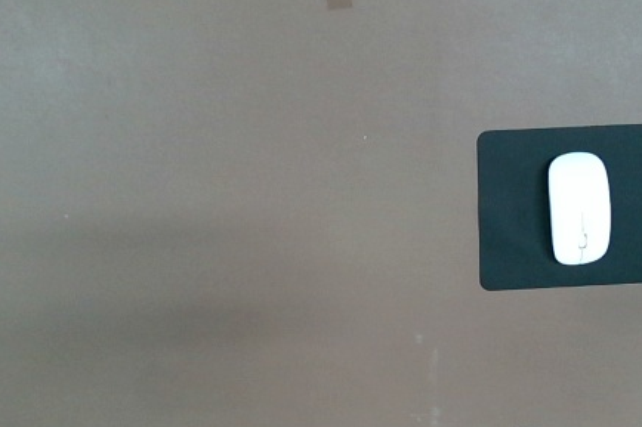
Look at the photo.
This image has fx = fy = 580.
The real-world length of the white mouse seen at (579, 189) comes to approximately 110 millimeters.
The white mouse seen at (579, 189) measures 58 millimeters across.
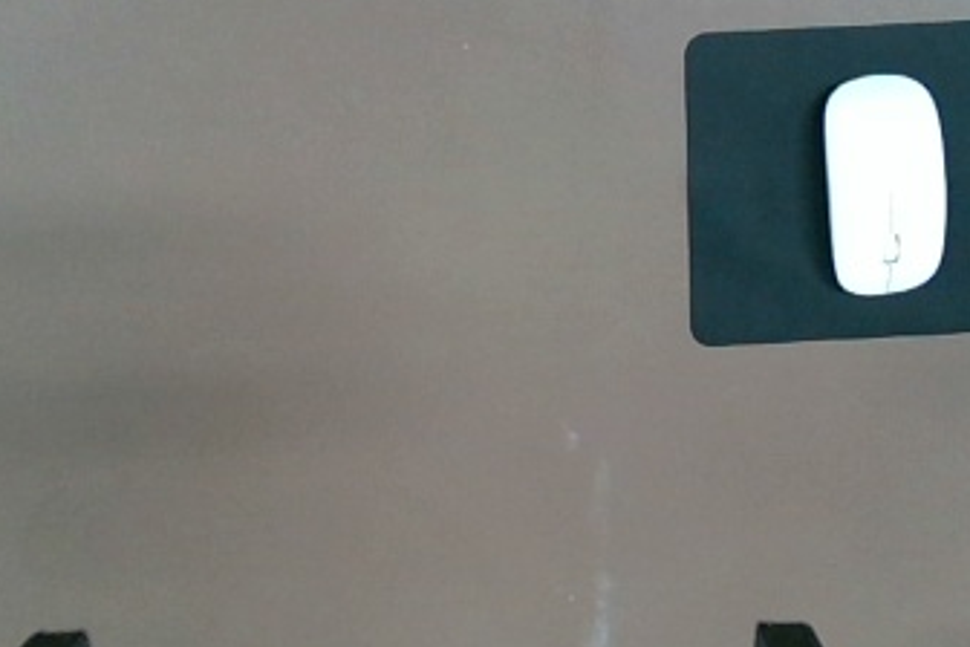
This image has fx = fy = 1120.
The real-world length of the mouse seen at (884, 151) comes to approximately 109 millimeters.
The mouse seen at (884, 151) measures 58 millimeters across.
